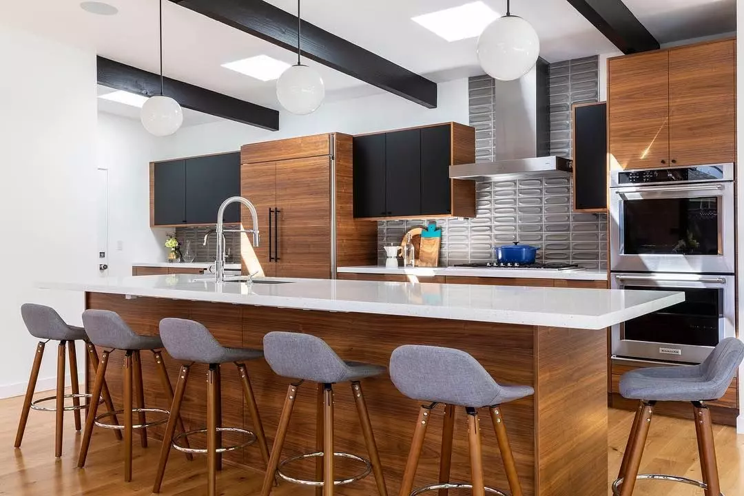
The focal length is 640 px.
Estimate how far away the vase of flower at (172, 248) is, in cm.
753.5
